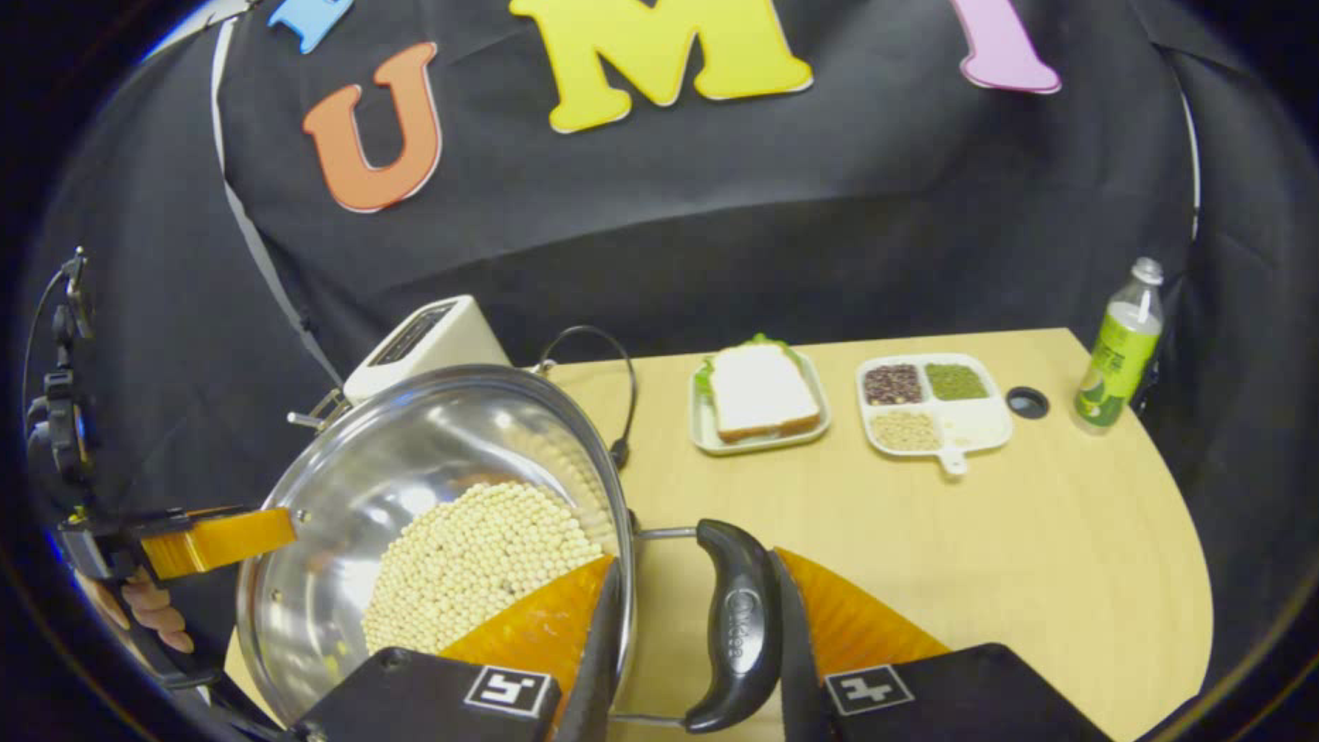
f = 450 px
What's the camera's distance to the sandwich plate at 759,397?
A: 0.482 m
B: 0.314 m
A

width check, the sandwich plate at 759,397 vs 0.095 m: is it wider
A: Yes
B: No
A

